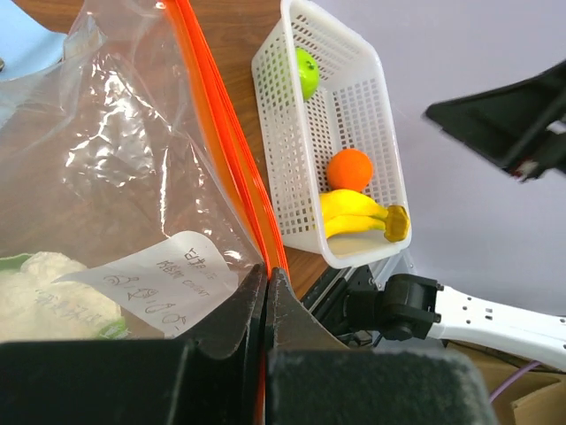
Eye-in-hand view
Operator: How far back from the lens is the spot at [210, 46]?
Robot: 44.9 centimeters.
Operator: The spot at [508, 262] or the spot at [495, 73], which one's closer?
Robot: The spot at [495, 73].
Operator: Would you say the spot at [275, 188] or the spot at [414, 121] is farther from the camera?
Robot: The spot at [414, 121].
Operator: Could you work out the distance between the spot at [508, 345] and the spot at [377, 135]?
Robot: 36.7 centimeters.
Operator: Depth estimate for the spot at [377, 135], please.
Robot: 59.7 centimeters.
